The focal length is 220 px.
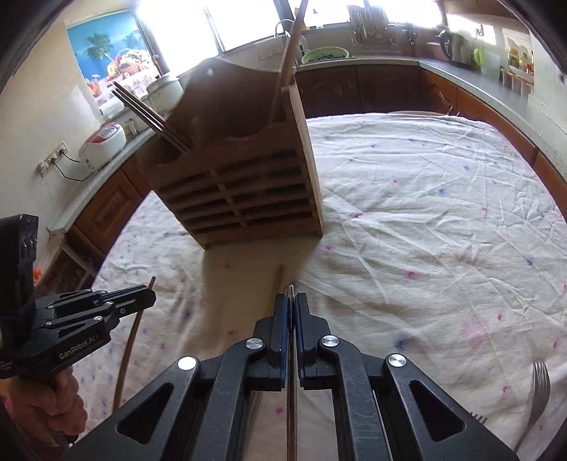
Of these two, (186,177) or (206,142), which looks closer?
(206,142)

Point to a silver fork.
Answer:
[540, 386]

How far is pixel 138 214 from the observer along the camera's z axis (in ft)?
1.20

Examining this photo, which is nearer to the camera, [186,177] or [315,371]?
[315,371]

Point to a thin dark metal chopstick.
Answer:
(290, 397)

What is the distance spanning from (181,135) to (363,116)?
1.082ft

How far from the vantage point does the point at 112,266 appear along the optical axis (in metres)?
0.28

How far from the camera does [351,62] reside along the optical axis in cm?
80.5

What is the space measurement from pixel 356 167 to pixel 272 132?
164 mm

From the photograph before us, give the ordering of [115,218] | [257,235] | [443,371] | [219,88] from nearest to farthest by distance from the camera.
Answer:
[443,371] < [219,88] < [257,235] < [115,218]

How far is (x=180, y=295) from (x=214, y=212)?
97mm

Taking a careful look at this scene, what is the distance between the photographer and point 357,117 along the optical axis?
355 mm

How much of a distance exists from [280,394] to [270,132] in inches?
7.18

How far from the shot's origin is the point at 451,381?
97 mm

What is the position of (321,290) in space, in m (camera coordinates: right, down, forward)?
(0.028, 0.038, 0.174)

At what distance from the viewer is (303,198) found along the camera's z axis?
176mm

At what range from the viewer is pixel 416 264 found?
16.3 centimetres

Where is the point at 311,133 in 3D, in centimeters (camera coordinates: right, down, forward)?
(4.2, -19.4, 35.0)

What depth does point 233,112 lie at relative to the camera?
0.547ft
